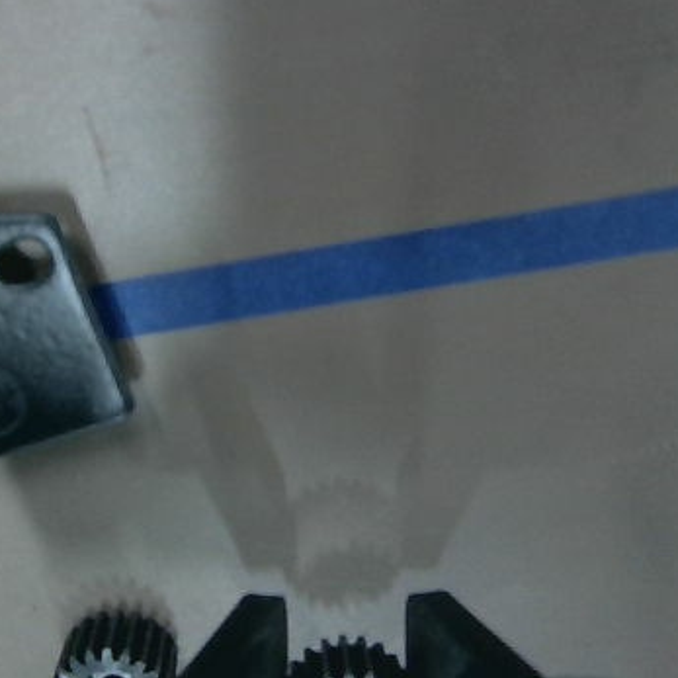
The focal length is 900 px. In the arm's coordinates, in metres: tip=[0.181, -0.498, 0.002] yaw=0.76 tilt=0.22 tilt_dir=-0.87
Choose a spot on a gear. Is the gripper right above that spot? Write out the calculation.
Gear: pixel (118, 657)
Going straight down, the gripper lands at: (342, 634)
Offset right in the image ≈ -0.040 m
Offset up in the image ≈ -0.006 m
Image right, in the arm's axes = (cos(yaw), sin(yaw)) = (cos(0.76), sin(0.76)) = (0.725, 0.689)
Image up, in the arm's axes = (-sin(yaw), cos(yaw)) = (-0.689, 0.725)
Move = offset right × image right + offset up × image up = -0.040 × (0.725, 0.689) + (-0.006) × (-0.689, 0.725) = (-0.025, -0.032) m
Goal = tip + move = (0.181, -0.498) + (-0.025, -0.032) = (0.156, -0.530) m
Length of the move = √((-0.025)² + (-0.032)²) = 0.041 m
Lined up (within 0.02 m)? 0.041 ≥ 0.02, so no
